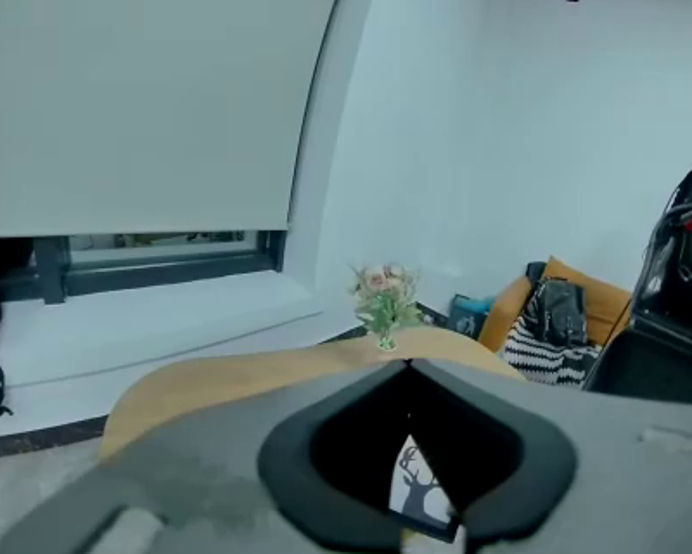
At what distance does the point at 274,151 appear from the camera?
3.028ft

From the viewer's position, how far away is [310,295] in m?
1.098

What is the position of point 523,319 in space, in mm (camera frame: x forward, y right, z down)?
(1063, 814, 232)

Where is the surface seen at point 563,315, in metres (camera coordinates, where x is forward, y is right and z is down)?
(0.894, 0.905, 0.210)

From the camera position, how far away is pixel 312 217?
3.300ft

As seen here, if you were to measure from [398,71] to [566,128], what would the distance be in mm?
1030

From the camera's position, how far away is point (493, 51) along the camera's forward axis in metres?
1.093

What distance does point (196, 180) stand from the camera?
0.801 meters

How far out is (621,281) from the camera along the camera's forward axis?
95.4cm

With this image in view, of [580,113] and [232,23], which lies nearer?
[232,23]

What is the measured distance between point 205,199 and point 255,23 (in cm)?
63.7

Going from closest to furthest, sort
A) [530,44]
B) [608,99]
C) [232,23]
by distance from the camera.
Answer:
[232,23], [608,99], [530,44]

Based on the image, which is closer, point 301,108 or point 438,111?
point 301,108

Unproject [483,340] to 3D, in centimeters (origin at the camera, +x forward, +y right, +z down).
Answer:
(98.3, 54.8, 27.8)

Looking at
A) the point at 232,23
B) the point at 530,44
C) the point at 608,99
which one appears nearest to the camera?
the point at 232,23

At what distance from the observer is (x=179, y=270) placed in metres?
1.000

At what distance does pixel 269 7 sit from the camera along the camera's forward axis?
61.5 cm

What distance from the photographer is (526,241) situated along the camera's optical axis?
1.293 meters

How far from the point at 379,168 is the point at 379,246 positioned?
1.266 feet

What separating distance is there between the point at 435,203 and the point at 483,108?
72.1 cm

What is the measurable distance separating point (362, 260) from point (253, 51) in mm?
960

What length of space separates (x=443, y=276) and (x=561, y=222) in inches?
31.02
